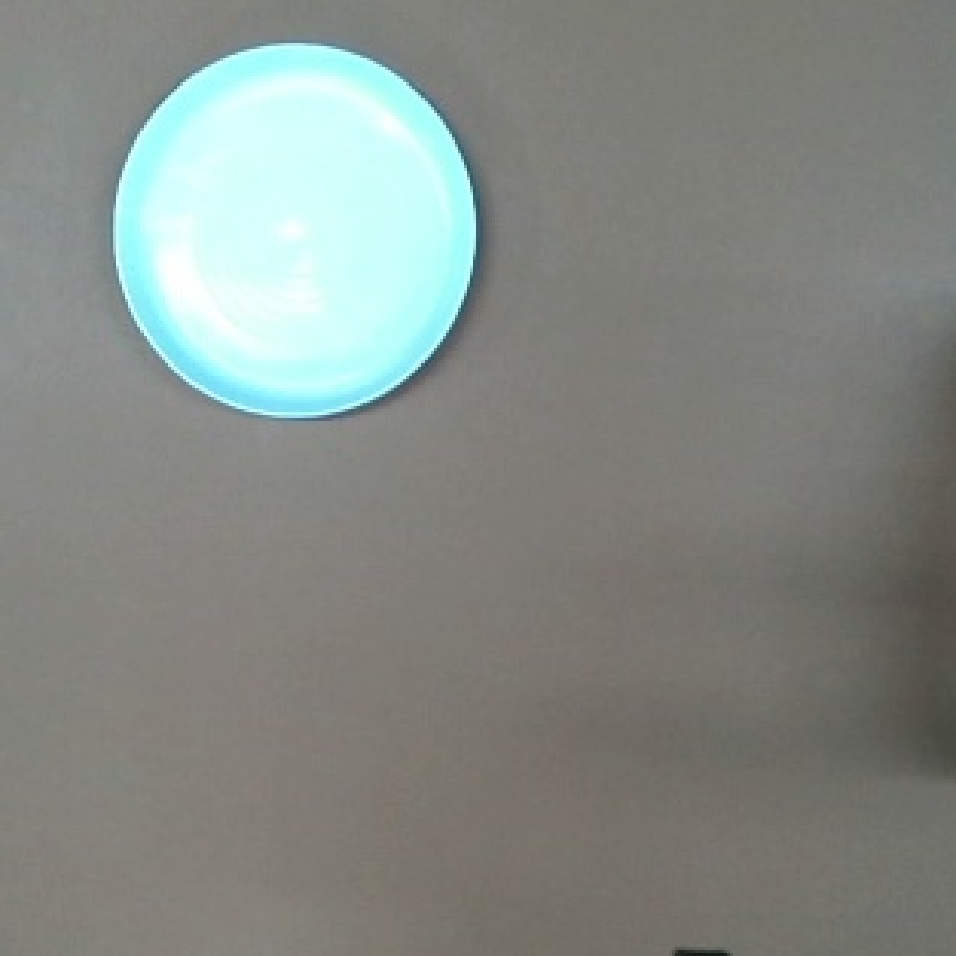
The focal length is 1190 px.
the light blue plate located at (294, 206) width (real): 7.3 inches.
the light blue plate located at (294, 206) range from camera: 24.0 inches.
